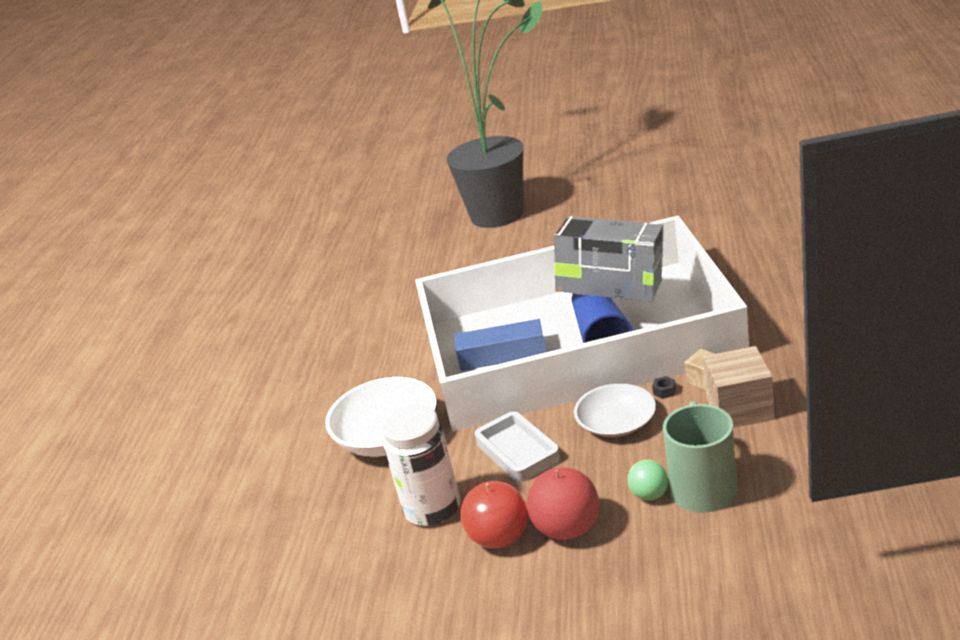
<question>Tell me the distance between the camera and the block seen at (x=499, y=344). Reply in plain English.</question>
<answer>Somewhere near 1.42 metres.</answer>
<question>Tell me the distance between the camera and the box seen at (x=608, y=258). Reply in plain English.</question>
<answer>Somewhere near 1.39 metres.</answer>
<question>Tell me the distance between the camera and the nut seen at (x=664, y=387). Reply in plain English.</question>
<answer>Somewhere near 1.31 metres.</answer>
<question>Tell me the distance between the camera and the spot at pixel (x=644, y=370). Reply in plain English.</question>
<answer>Somewhere near 1.34 metres.</answer>
